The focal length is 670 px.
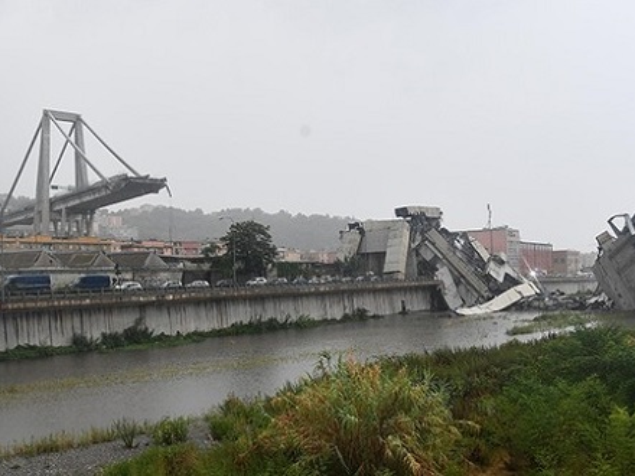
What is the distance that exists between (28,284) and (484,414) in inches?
1475

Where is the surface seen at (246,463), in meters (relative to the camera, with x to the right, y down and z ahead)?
(-1.05, 3.31, 9.78)

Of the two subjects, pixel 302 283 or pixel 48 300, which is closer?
pixel 48 300

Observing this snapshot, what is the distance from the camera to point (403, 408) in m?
8.85

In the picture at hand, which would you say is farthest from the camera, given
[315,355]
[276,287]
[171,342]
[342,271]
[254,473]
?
[342,271]

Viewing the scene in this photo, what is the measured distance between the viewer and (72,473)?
43.5ft

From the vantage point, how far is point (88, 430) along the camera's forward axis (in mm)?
18113

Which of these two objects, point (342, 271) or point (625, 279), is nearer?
point (625, 279)

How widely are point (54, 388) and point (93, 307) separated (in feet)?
49.2

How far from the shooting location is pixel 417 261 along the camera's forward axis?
77353 mm

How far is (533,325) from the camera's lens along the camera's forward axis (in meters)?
46.9

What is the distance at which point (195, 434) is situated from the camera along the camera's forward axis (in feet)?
52.3

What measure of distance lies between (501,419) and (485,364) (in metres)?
8.58

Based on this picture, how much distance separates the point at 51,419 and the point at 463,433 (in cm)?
1469

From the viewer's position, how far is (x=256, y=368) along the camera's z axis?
3010 centimetres

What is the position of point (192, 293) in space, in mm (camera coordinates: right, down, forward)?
(-8717, 3889, 46649)

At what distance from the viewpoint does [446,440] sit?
881 centimetres

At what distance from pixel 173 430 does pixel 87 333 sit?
27.3 meters

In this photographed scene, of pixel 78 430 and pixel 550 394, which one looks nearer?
pixel 550 394

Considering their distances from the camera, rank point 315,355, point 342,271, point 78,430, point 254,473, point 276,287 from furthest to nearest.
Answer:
point 342,271 → point 276,287 → point 315,355 → point 78,430 → point 254,473

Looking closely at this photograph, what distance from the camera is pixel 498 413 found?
11.1 meters

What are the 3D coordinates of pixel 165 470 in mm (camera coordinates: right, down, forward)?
(-2567, 3933, 11268)

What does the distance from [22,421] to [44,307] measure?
63.1 feet
